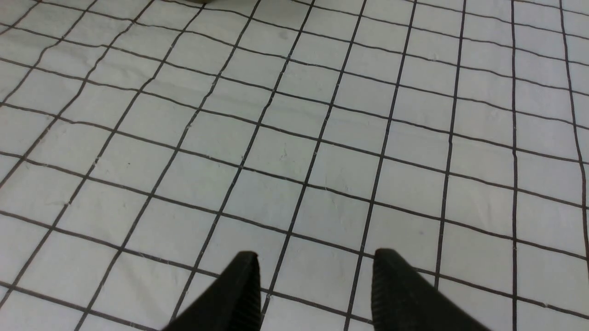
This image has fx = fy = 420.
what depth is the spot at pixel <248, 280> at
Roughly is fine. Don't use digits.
ninety-seven millimetres

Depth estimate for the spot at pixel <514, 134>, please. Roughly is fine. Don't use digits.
three hundred thirty-six millimetres

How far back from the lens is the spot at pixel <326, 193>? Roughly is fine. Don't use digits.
two hundred ninety-five millimetres

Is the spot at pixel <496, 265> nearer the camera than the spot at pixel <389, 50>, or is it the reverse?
the spot at pixel <496, 265>

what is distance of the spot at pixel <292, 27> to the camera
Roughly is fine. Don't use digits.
three hundred ninety millimetres

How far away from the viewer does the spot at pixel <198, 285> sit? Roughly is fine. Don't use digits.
two hundred fifty-four millimetres

